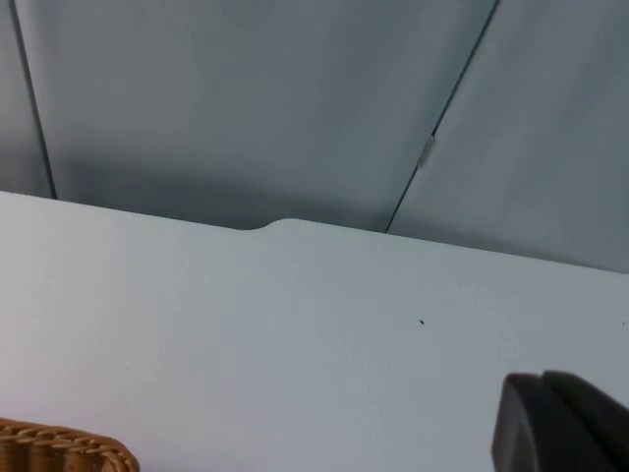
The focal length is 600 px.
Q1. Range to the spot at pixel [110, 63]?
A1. 58.9 centimeters from the camera.

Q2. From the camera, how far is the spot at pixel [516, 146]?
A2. Looks like 64.1 centimeters.

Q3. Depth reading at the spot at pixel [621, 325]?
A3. The spot at pixel [621, 325] sits about 72.4 centimeters away.

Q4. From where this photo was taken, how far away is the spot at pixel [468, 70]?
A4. That's 57.2 centimeters.

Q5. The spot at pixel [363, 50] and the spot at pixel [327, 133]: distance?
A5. About 10.6 centimeters apart.

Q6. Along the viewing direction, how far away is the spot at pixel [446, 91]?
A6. I'd estimate 59.2 centimeters.

